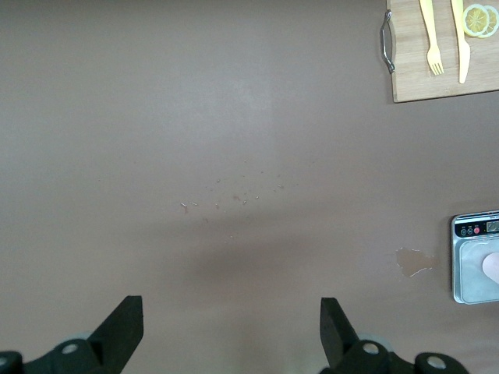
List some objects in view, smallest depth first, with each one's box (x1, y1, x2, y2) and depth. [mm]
lemon slice: [462, 4, 490, 37], 594 mm
wooden knife: [451, 0, 470, 83], 600 mm
wooden tray: [387, 0, 499, 102], 605 mm
silver digital kitchen scale: [451, 210, 499, 305], 647 mm

